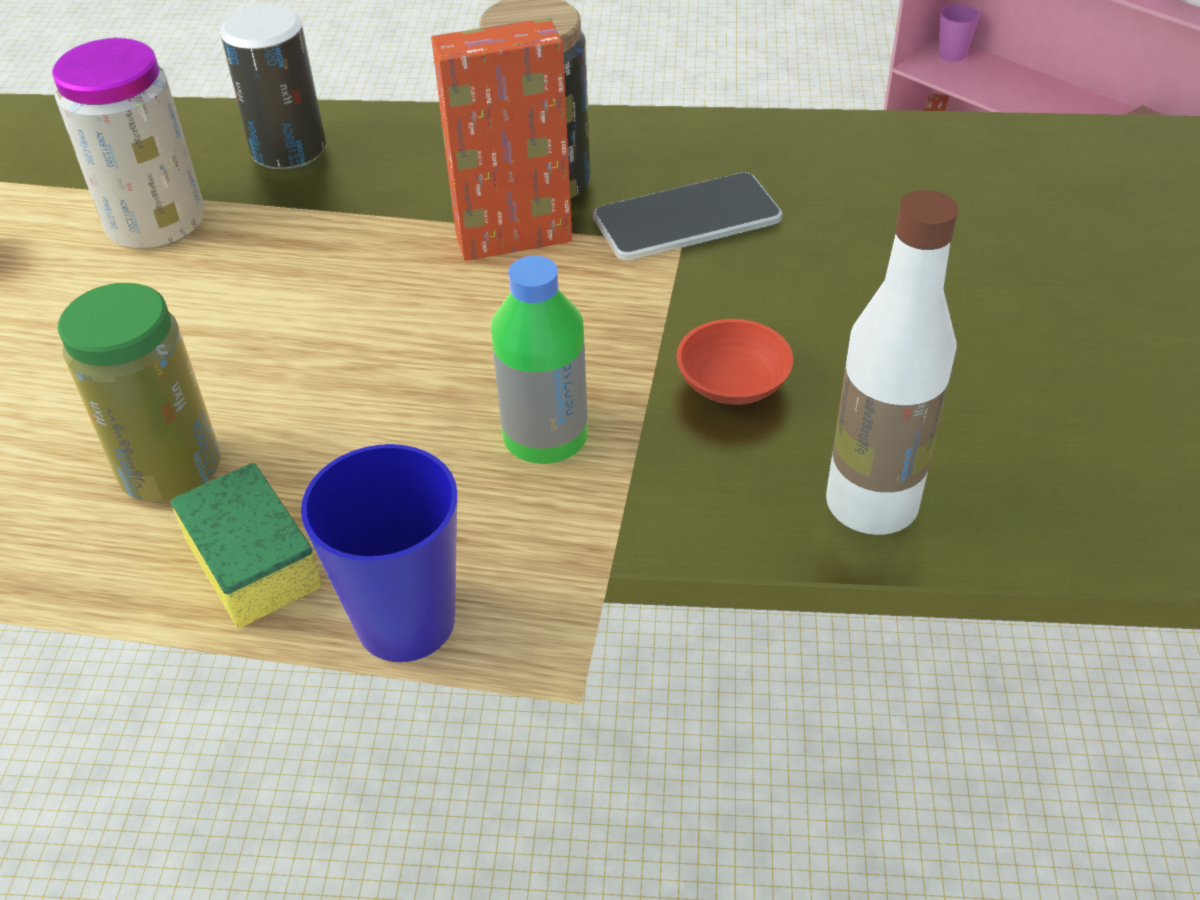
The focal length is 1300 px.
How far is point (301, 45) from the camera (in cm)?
106.6
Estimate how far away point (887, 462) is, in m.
0.781
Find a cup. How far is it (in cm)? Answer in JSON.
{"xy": [381, 521], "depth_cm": 77.1}
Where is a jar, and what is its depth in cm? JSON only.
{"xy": [139, 390], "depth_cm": 78.7}
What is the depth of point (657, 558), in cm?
82.0
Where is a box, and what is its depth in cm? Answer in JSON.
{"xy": [505, 136], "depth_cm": 96.2}
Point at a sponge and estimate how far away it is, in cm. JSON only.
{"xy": [247, 544], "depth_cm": 78.3}
